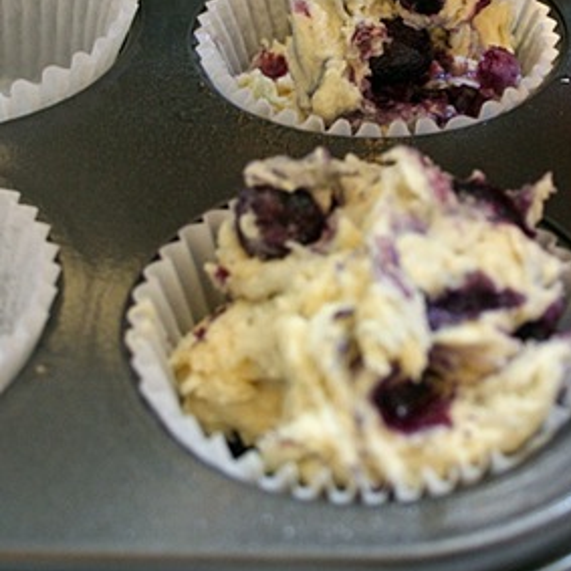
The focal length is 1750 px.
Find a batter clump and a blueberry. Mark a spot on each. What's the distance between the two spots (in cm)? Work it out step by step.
Batter clump: pixel (378, 321), depth ≈ 24.6 cm
Blueberry: pixel (469, 301), depth ≈ 25.6 cm
Offset across the image ≈ 1.3 cm
Depth offset = 25.6 - 24.6 = 1.0 cm
Straight-line distance = √(offset across the image² + depth offset²) = √(1.3² + 1.0²) = 1.6 cm
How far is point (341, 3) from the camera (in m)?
0.33
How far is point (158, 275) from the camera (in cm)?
27.5
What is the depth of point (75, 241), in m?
0.28
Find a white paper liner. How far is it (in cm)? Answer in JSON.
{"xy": [194, 299], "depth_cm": 28.6}
